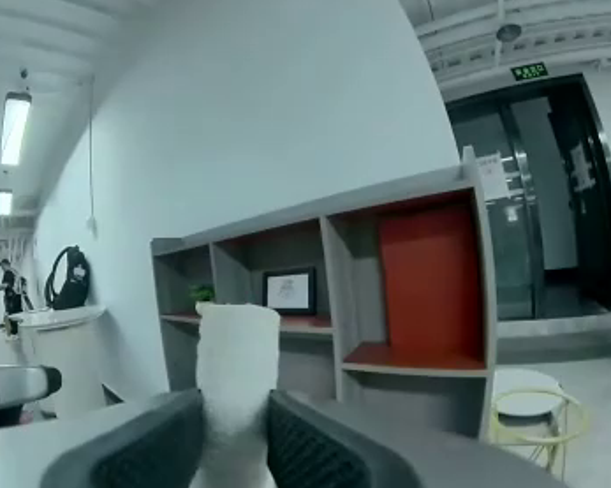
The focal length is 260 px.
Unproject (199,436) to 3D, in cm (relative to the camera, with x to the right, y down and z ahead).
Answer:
(-4.1, 8.1, 8.9)

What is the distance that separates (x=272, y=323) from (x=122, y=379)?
1.865 meters

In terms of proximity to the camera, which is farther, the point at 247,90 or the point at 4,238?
the point at 4,238

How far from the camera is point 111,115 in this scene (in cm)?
128.9

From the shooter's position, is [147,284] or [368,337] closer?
[368,337]

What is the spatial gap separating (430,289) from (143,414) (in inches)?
20.37

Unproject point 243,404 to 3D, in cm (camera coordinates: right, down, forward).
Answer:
(-2.3, 6.5, 9.5)

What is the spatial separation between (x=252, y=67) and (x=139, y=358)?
1.446 m

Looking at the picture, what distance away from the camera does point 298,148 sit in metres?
0.672

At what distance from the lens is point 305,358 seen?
66.9cm

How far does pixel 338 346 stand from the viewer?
48.2 cm

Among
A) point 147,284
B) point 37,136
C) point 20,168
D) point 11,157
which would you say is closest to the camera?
point 147,284

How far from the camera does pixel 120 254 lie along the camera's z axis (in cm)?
122.1

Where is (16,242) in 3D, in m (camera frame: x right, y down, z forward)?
(-5.685, -0.142, 3.364)

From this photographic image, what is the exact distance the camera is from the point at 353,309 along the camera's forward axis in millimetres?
557

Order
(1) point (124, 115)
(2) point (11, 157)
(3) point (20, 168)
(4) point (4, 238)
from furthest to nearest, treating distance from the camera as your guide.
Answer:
(4) point (4, 238) > (3) point (20, 168) > (2) point (11, 157) > (1) point (124, 115)

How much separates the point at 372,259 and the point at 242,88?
639mm

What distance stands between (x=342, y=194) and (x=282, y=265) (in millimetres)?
237

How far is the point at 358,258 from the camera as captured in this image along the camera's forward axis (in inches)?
23.50

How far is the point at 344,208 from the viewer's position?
1.582 feet

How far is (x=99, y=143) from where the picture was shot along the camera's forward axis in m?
1.390

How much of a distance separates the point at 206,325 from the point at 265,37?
908 millimetres

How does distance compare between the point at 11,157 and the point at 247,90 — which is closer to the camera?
the point at 247,90
